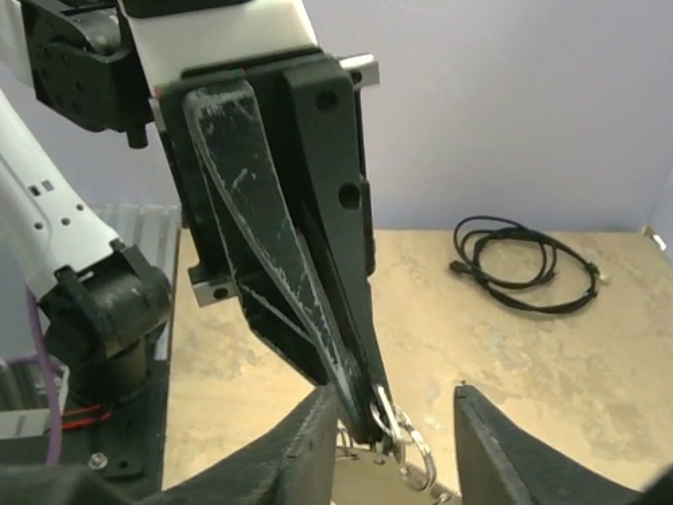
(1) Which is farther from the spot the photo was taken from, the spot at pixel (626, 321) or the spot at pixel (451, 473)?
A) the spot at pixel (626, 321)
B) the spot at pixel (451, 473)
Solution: A) the spot at pixel (626, 321)
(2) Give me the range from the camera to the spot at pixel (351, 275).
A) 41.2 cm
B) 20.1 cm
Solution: B) 20.1 cm
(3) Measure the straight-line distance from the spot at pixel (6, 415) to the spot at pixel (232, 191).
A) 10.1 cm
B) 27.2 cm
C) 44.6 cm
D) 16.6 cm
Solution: C) 44.6 cm
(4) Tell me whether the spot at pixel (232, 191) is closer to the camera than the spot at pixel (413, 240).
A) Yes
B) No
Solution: A) Yes
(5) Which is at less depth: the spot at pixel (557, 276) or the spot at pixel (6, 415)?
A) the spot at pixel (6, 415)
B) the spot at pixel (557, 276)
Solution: A) the spot at pixel (6, 415)
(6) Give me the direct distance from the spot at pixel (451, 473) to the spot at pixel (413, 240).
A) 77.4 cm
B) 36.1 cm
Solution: B) 36.1 cm
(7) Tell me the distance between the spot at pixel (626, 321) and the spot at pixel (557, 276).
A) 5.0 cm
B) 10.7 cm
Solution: B) 10.7 cm
